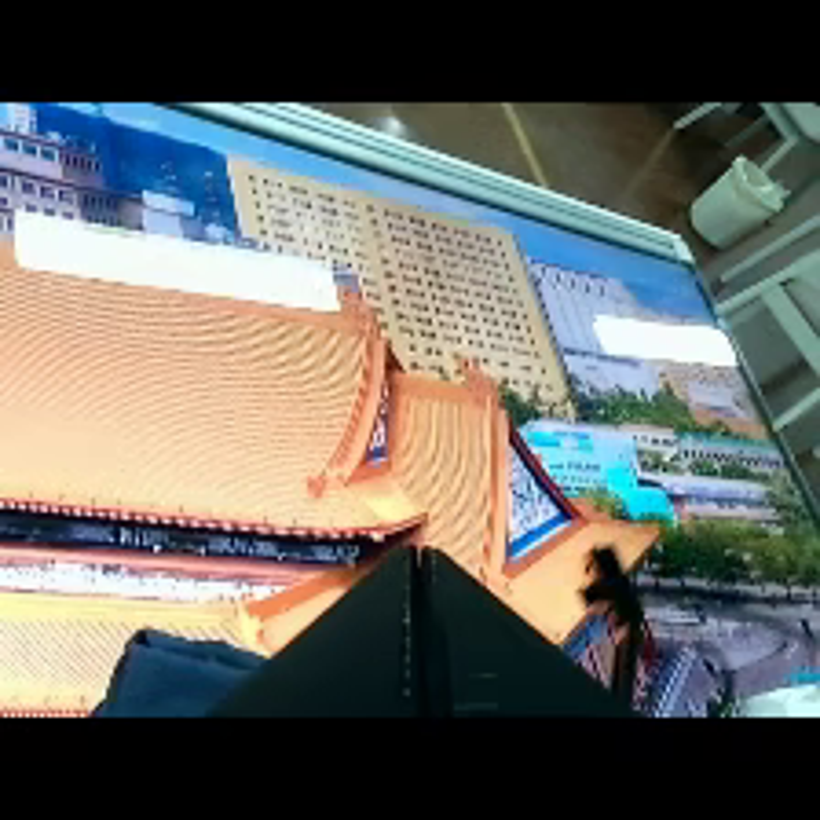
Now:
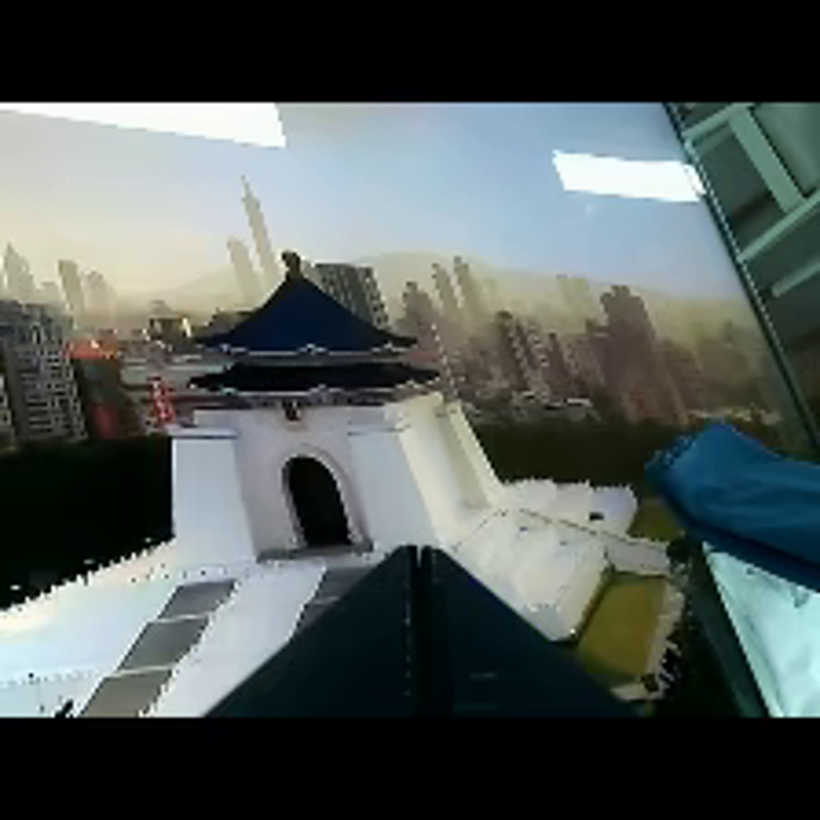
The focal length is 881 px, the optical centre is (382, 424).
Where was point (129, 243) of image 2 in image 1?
[208, 410]
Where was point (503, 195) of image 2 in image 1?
[555, 367]
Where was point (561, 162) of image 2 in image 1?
[611, 337]
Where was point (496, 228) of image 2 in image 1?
[548, 398]
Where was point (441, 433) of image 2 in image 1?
hidden
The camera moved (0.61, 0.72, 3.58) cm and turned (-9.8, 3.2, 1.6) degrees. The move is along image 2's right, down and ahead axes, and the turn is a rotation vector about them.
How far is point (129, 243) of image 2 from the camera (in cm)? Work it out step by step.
Same point in image 1: (208, 410)
Lens distortion: small
Corrected for the turn = (208, 410) rotated by (9.8, -3.2, -1.6) degrees = (150, 262)
Shift in x = 150 - 129 = 21 px
Pixels from centre = 150 - 382 = -232 px
Depth = (focal length * move right - pixels from centre * move ahead) / shift = (881 * 0.61 - (-232) * 3.58) / 21 = (537.41 - (-830.56)) / 21 = 1367.97 / 21 = 65.1 cm
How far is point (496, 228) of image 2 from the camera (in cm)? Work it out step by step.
Same point in image 1: (548, 398)
Lens distortion: small
Corrected for the turn = (548, 398) rotated by (9.8, -3.2, -1.6) degrees = (497, 242)
Shift in y = 242 - 228 = 14 px
Pixels from centre = 242 - 424 = -182 px
Depth = (focal length * move down - pixels from centre * move ahead) / shift = (881 * 0.72 - (-182) * 3.58) / 14 = (634.32 - (-651.56)) / 14 = 1285.88 / 14 = 91.8 cm
